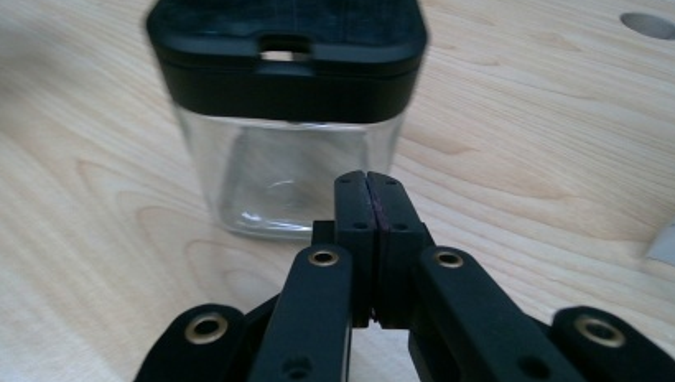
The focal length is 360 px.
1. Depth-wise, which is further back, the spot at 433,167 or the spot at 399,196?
The spot at 433,167.
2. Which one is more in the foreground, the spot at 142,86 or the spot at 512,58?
The spot at 142,86.
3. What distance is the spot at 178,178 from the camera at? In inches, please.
6.6 inches.
